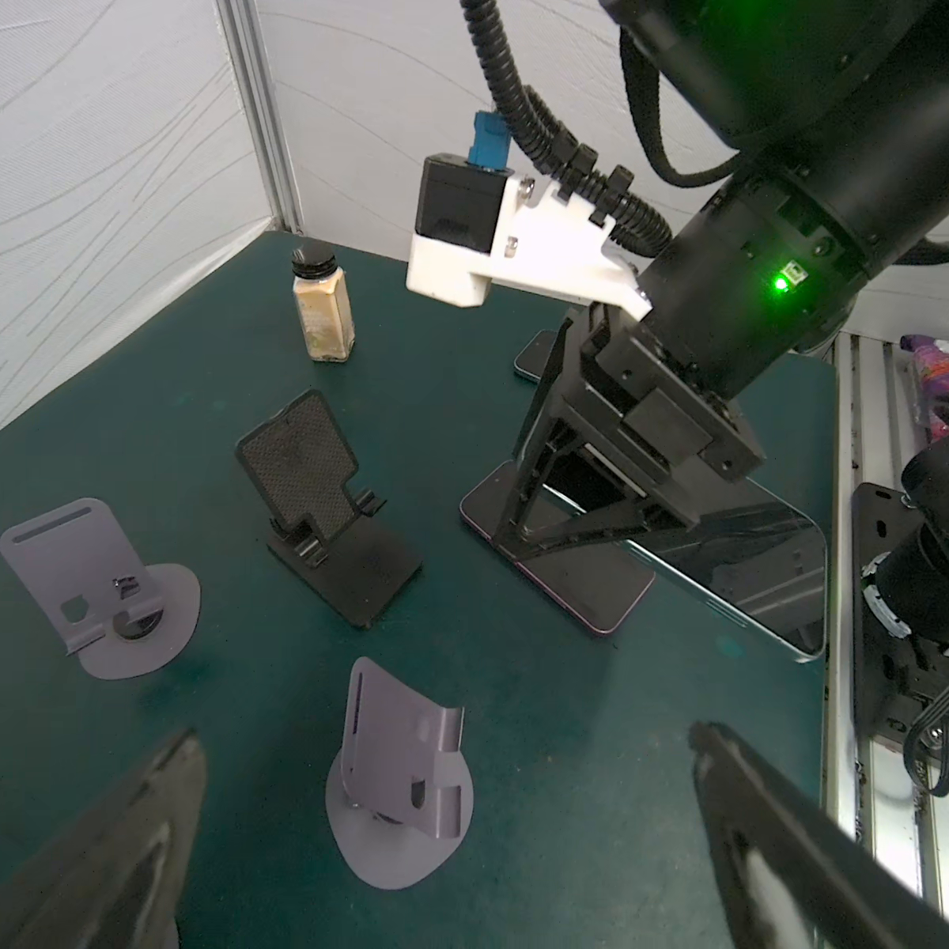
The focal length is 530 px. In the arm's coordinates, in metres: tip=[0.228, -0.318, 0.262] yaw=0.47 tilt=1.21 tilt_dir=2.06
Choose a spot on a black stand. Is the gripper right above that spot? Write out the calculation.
Black stand: at (310, 479)
Where the gripper would land: (459, 908)
Gap right in the image ≈ -0.093 m
Gap up in the image ≈ 0.205 m
Image right, in the arm's axes = (cos(yaw), sin(yaw)) = (cos(0.47), sin(0.47)) = (0.892, 0.453)
Image up, in the arm's axes = (-sin(yaw), cos(yaw)) = (-0.453, 0.892)
Move = gap right × image right + gap up × image up = -0.093 × (0.892, 0.453) + 0.205 × (-0.453, 0.892) = (-0.176, 0.141) m
Target = tip + move = (0.228, -0.318) + (-0.176, 0.141) = (0.052, -0.177) m
Distance to move = √((-0.176)² + 0.141²) = 0.226 m
Lined up (within 0.02 m)? 0.226 ≥ 0.02, so no
